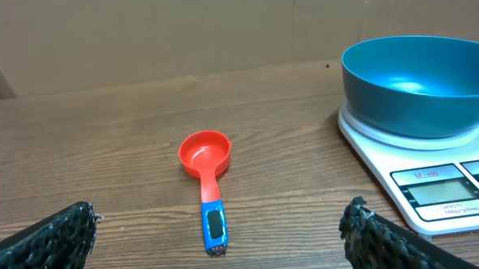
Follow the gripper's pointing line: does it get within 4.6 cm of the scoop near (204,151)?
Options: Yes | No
No
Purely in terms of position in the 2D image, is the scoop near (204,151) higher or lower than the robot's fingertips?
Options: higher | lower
higher
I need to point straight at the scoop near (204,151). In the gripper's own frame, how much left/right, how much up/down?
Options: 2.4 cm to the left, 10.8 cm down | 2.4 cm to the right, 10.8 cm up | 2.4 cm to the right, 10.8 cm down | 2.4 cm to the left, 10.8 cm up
2.4 cm to the left, 10.8 cm down
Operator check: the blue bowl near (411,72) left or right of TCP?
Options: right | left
right
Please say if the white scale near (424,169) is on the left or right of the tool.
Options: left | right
right
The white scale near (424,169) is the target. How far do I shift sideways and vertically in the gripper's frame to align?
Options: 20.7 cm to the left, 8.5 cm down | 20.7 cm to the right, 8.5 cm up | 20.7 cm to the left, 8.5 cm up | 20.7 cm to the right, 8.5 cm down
20.7 cm to the right, 8.5 cm down
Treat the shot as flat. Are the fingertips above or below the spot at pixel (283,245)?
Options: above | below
above
